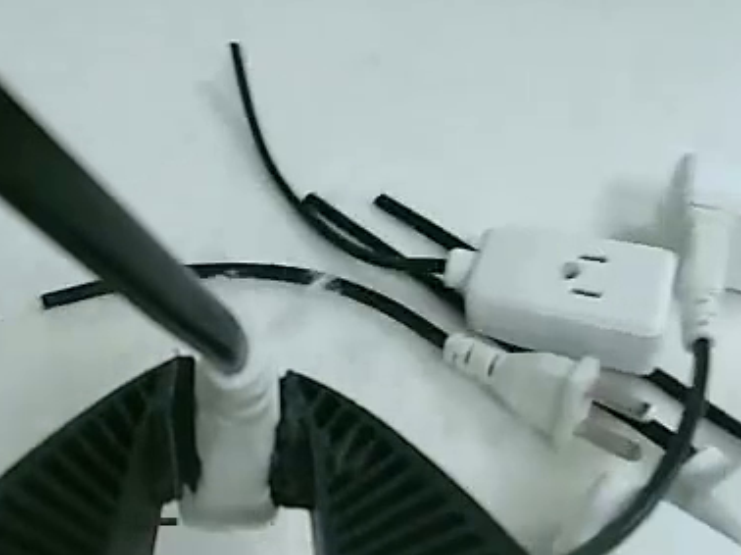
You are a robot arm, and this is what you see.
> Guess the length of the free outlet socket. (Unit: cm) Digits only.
5.6
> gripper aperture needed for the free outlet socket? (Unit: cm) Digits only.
3.3
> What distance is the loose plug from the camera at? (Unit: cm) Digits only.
22.5
